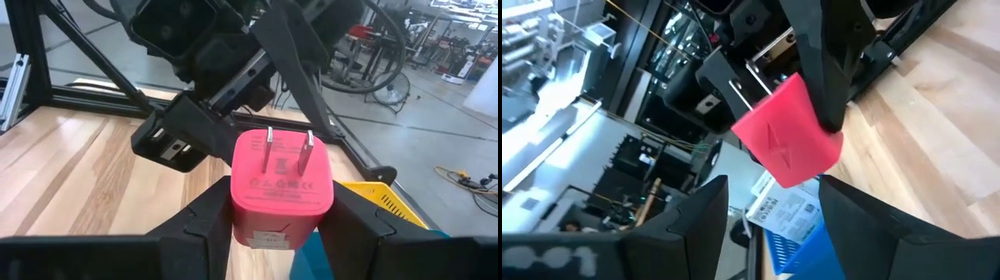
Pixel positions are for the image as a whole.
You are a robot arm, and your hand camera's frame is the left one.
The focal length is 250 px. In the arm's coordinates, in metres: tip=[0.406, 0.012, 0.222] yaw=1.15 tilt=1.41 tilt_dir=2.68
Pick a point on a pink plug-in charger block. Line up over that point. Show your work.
Pink plug-in charger block: pixel (282, 185)
Where the gripper would land: (274, 185)
Gap right in the image ≈ -0.004 m
Gap up in the image ≈ -0.018 m
Image right, in the arm's axes = (cos(yaw), sin(yaw)) = (cos(1.15), sin(1.15)) = (0.408, 0.913)
Image up, in the arm's axes = (-sin(yaw), cos(yaw)) = (-0.913, 0.408)
Move = gap right × image right + gap up × image up = -0.004 × (0.408, 0.913) + (-0.018) × (-0.913, 0.408) = (0.015, -0.011) m
Target = tip + move = (0.406, 0.012) + (0.015, -0.011) = (0.421, 0.001) m
Distance to move = √(0.015² + (-0.011)²) = 0.019 m
Lined up to begin with (within 0.02 m)? 0.019 < 0.02, so yes
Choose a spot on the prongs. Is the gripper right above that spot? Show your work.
Prongs: pixel (303, 156)
Where the gripper would land: (274, 185)
Gap right in the image ≈ 0.001 m
Gap up in the image ≈ -0.013 m (measured in the arm's xy plane; from this camera angle, the point appears above the landing spot)
Image right, in the arm's axes = (cos(yaw), sin(yaw)) = (cos(1.15), sin(1.15)) = (0.408, 0.913)
Image up, in the arm's axes = (-sin(yaw), cos(yaw)) = (-0.913, 0.408)
Move = gap right × image right + gap up × image up = 0.001 × (0.408, 0.913) + (-0.013) × (-0.913, 0.408) = (0.012, -0.004) m
Target = tip + move = (0.406, 0.012) + (0.012, -0.004) = (0.418, 0.008) m
Distance to move = √(0.012² + (-0.004)²) = 0.013 m
Lined up (within 0.02 m)? 0.013 < 0.02, so yes
